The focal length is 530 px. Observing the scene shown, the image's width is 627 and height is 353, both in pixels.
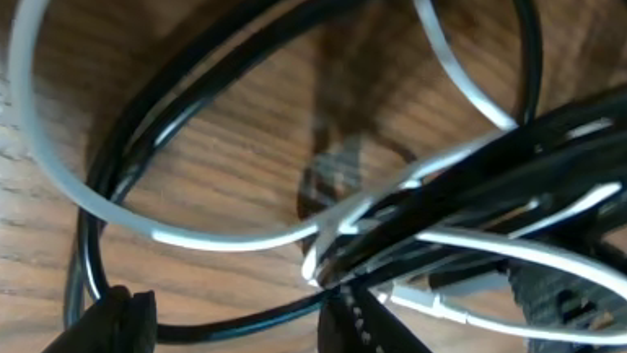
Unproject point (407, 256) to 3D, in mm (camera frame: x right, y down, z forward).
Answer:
(23, 19, 138)

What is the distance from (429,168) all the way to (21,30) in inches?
4.23

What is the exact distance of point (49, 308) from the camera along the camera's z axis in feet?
0.415

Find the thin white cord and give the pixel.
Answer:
(26, 65)

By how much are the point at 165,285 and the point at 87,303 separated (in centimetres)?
2.1

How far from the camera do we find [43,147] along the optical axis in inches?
3.63

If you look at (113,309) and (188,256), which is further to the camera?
(188,256)

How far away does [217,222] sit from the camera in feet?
0.437

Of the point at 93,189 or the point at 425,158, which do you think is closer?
the point at 93,189

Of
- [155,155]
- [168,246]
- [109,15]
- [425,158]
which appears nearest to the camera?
[109,15]

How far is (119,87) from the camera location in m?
0.094

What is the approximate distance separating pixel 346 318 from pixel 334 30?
57 mm

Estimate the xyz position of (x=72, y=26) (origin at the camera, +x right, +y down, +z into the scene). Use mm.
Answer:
(-40, -25, 82)

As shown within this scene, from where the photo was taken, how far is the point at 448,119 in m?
0.149

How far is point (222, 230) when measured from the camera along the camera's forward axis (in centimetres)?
13.7

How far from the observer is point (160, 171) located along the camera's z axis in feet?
0.370

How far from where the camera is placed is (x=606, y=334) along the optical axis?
15.5cm

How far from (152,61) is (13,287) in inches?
2.57
